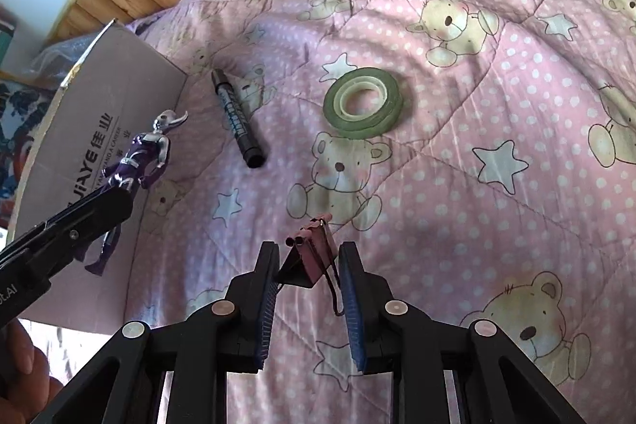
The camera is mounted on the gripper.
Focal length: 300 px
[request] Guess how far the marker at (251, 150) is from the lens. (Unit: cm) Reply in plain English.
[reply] The camera is separated from the marker at (251, 150) by 20.3 cm.
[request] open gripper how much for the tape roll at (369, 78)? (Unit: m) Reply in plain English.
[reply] The tape roll at (369, 78) measures 0.048 m across.
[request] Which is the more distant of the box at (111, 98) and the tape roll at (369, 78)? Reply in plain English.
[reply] Of the box at (111, 98) and the tape roll at (369, 78), the camera is farther from the box.
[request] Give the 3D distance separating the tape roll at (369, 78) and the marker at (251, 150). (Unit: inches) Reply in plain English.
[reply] The 3D distance between the tape roll at (369, 78) and the marker at (251, 150) comes to 3.7 in.
